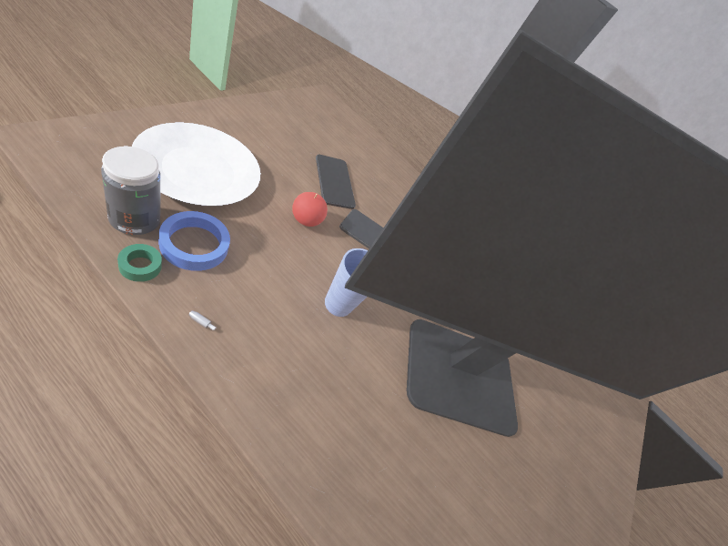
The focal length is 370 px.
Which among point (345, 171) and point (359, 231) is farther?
point (345, 171)

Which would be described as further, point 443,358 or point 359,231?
point 359,231

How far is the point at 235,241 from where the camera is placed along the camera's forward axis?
2.089ft

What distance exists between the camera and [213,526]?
1.12 metres

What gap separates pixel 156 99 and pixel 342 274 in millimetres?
2104

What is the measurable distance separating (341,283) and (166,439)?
1009 mm

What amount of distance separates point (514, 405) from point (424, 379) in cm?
18.8

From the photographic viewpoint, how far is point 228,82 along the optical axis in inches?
95.61

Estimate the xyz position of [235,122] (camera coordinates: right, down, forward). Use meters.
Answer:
(-0.283, -0.331, 0.816)

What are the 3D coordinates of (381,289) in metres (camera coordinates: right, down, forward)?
(0.024, 0.023, 0.507)

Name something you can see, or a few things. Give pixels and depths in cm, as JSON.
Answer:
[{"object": "jar", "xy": [132, 189], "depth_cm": 49.4}, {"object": "plate", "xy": [200, 163], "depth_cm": 70.1}, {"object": "plug", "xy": [201, 319], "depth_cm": 52.3}]

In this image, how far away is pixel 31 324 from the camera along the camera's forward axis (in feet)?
4.00

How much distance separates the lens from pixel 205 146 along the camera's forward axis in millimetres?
728

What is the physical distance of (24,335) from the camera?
1193mm

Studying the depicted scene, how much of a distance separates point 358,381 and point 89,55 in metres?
2.50

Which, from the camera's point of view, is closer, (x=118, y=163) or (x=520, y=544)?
(x=118, y=163)

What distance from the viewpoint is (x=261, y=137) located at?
82.4 centimetres

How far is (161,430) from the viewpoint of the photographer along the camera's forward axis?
1.20 metres
